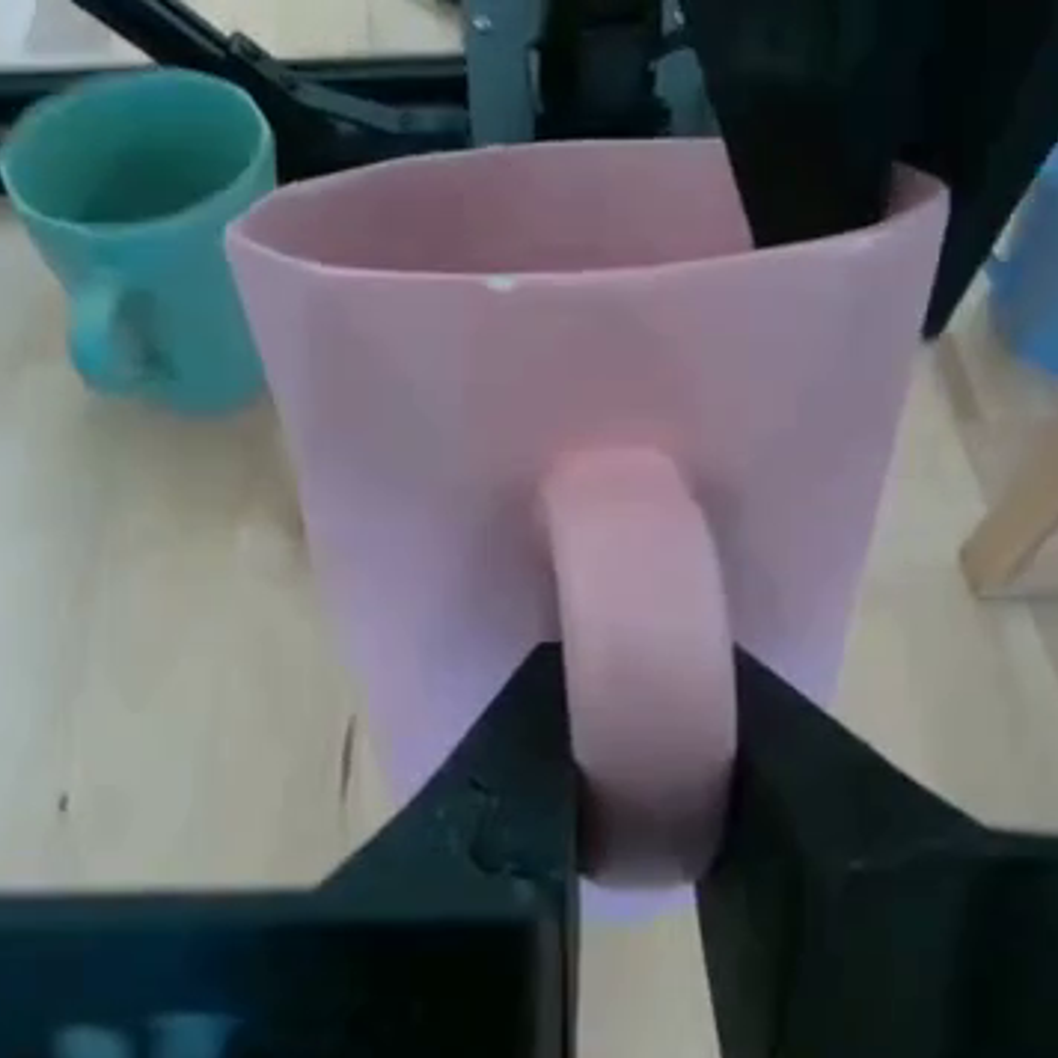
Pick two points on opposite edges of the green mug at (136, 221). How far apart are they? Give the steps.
Physical span ≈ 12.0 cm
Edges: (136, 72), (136, 396)
Span in pixels = 396 - 72 = 324 px
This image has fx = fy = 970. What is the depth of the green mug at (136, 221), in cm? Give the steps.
Distance from the camera = focal length × physical span / span in pixels = 970 × 12.0 / 324 = 35.9 cm
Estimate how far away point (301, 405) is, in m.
0.106
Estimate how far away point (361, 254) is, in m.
0.151
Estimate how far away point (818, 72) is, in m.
0.114
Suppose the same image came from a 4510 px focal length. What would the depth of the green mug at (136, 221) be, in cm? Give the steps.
Distance from the camera = focal length × physical span / span in pixels = 4510 × 12.0 / 324 = 167.0 cm
